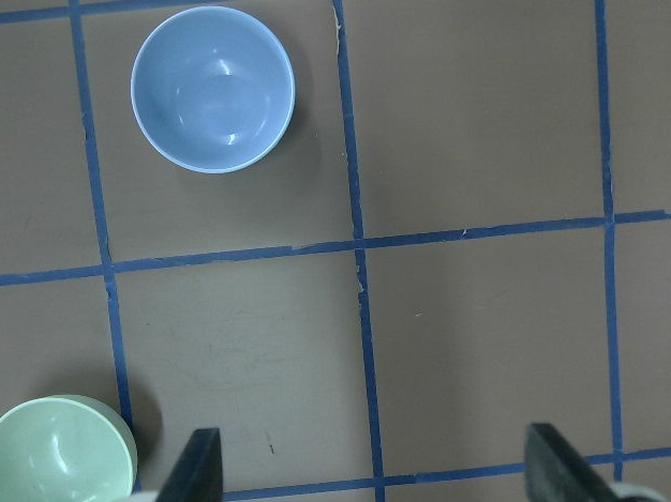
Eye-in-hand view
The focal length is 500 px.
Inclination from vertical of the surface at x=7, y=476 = 18°
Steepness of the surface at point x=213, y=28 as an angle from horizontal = 64°
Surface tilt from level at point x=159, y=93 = 63°
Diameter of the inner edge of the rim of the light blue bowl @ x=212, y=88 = 12.8 cm
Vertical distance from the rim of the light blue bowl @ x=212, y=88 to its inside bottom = 4.8 cm
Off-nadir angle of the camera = 4°
